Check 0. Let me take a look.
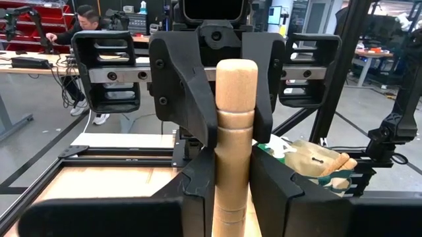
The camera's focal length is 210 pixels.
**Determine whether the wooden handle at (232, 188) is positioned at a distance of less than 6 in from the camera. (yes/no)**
yes

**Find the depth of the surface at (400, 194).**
71.5 in

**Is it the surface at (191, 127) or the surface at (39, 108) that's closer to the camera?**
the surface at (191, 127)

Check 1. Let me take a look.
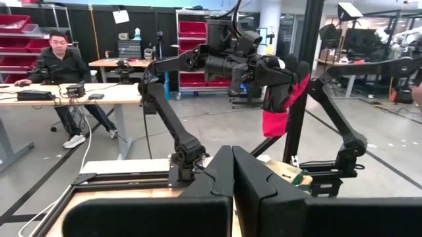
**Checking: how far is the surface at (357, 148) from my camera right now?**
29.7 in

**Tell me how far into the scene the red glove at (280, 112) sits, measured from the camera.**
18.3 in

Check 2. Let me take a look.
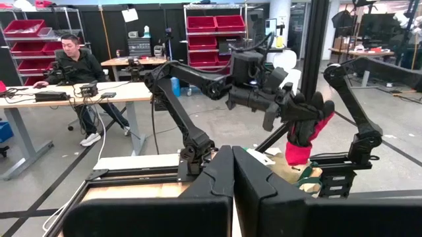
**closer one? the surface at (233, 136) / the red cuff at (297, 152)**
the red cuff at (297, 152)

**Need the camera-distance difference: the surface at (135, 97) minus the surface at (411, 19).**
-91.9 in

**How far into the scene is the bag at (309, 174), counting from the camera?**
21.0 in

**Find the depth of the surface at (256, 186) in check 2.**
2.6 in

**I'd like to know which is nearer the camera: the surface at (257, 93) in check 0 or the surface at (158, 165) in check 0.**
the surface at (257, 93) in check 0

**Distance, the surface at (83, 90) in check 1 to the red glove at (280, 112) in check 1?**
80.8 in

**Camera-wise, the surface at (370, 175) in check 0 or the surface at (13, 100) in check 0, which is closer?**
the surface at (370, 175) in check 0

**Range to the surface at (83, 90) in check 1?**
78.0 in

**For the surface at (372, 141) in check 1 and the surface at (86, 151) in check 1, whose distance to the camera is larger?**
the surface at (372, 141) in check 1

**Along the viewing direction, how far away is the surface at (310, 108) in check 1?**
163.2 in

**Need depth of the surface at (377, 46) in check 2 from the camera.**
185.4 in

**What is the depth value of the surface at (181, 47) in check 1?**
170.4 in

